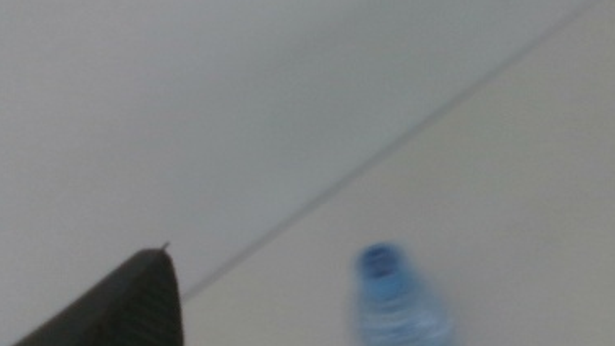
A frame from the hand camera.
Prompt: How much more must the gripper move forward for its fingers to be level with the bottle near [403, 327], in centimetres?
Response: approximately 27.9 cm

